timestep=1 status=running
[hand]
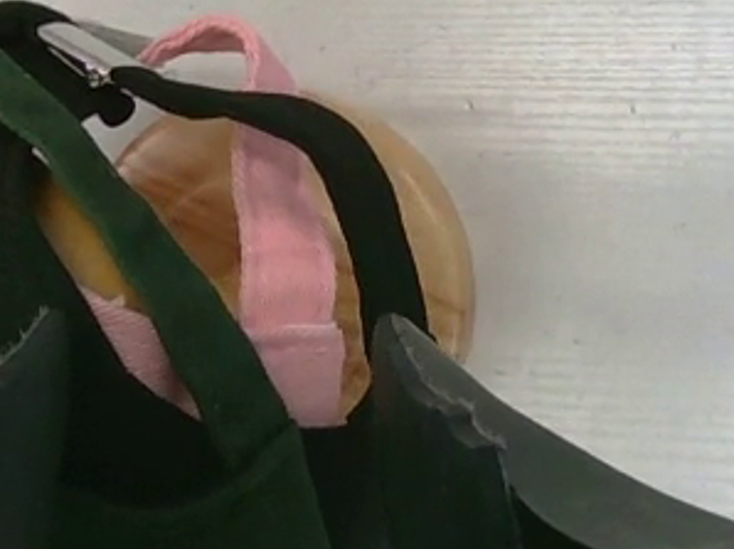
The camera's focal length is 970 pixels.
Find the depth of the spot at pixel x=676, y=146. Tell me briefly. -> Close to 0.329 m.
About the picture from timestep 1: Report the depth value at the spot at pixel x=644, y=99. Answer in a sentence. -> It's 0.329 m away.
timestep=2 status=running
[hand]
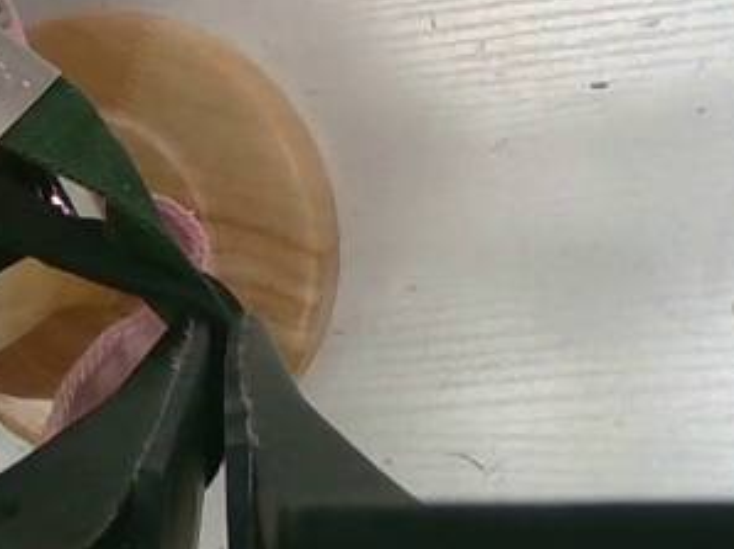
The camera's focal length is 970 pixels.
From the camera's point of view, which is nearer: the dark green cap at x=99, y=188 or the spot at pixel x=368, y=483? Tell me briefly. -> The spot at pixel x=368, y=483, it seems.
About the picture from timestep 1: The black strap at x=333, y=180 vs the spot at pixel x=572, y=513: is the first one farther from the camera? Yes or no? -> yes
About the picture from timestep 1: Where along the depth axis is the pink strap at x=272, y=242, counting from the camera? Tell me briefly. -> 0.182 m.
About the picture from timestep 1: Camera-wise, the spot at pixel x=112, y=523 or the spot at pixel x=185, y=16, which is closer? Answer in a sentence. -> The spot at pixel x=112, y=523 is nearer the lens.
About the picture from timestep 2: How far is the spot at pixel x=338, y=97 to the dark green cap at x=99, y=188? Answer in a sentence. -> It's about 0.168 m.
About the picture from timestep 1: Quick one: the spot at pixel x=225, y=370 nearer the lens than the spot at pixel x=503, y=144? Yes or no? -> yes
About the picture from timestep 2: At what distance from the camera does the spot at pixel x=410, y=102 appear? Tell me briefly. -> About 0.297 m.
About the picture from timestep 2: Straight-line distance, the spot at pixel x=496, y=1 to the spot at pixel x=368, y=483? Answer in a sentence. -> I'd say 0.226 m.
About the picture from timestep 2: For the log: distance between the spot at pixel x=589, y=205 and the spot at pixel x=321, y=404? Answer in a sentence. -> The distance is about 0.108 m.
